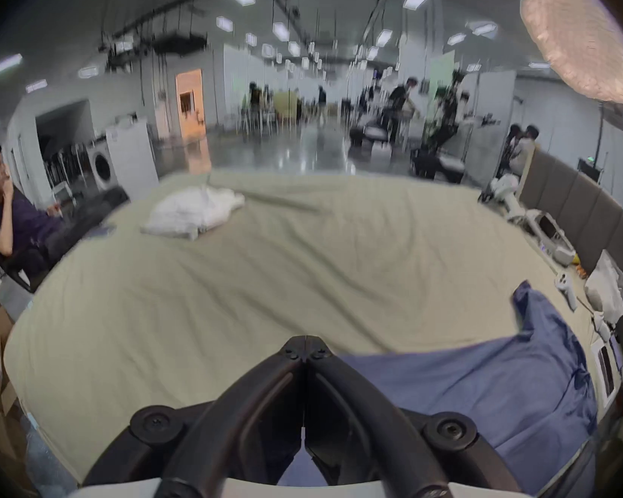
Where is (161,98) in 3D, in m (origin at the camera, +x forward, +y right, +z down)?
(4.327, -4.530, -4.599)

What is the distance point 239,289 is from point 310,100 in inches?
261.37

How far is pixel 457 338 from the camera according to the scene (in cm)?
27.5

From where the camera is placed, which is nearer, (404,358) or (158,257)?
(404,358)

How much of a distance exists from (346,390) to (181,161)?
405.4 cm

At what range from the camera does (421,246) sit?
46.2 centimetres

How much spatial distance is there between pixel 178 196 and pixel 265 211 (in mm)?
298

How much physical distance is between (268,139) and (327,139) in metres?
1.214

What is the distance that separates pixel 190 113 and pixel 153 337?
7274mm

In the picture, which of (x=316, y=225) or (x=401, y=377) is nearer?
(x=401, y=377)

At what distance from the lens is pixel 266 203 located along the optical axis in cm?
60.2

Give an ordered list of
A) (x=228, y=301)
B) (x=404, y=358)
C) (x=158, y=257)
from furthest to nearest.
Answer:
(x=158, y=257) > (x=228, y=301) > (x=404, y=358)

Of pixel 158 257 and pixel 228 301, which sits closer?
pixel 228 301

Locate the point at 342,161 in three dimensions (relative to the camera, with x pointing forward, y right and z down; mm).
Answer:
(2721, 429, -1193)

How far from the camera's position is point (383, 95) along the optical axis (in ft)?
9.394

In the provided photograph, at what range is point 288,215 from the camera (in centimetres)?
55.1

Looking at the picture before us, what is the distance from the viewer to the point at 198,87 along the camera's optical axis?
15.093 feet

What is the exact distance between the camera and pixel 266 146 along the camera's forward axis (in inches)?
135.23

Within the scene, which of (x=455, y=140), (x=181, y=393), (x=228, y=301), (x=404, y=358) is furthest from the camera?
(x=455, y=140)

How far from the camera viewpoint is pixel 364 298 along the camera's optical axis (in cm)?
34.1

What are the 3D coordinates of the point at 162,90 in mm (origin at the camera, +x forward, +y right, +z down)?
(4225, -4497, -4832)

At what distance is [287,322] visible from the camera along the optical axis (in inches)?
11.90

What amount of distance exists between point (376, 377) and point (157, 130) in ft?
24.652
